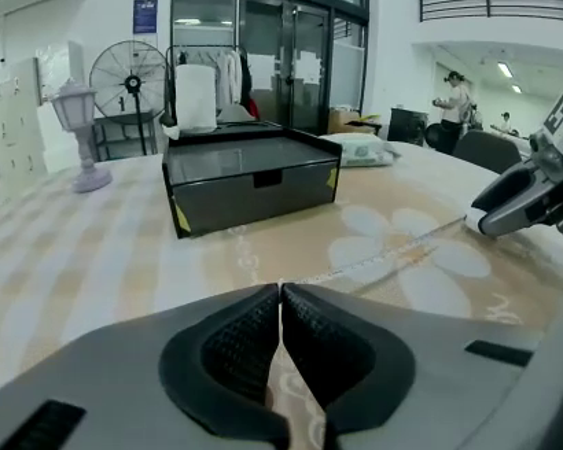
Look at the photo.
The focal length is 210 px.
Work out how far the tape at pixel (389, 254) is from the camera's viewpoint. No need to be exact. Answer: 0.2m.
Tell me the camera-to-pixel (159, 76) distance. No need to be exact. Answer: 1.9m.
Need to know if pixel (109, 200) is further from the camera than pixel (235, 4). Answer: Nope.
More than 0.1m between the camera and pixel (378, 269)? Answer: Yep.
